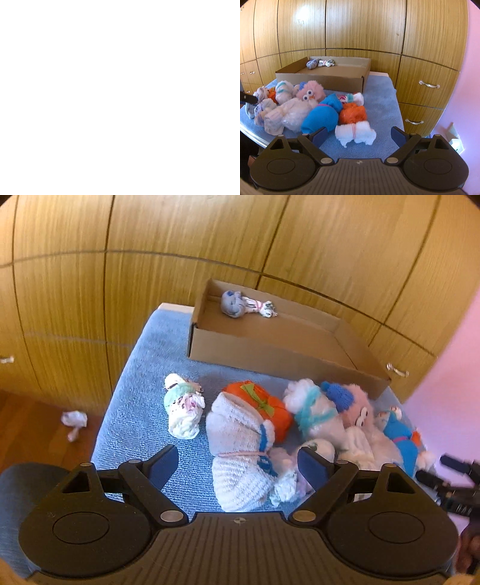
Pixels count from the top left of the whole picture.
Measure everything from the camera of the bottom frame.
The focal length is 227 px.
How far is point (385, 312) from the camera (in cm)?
47.1
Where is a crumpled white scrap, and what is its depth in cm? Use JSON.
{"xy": [74, 420], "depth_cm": 65.1}
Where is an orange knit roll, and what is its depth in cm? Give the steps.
Pixel: (270, 405)
Endpoints: (236, 382), (288, 430)
Size in pixels = sqrt((288 - 236)^2 + (430 - 382)^2) = 71 px
True size: about 7.1 cm
Depth = focal length * true size / size in pixels = 227 * 7.1 / 71 = 22.7 cm
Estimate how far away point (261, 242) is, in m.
0.354
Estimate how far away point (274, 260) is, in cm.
38.5
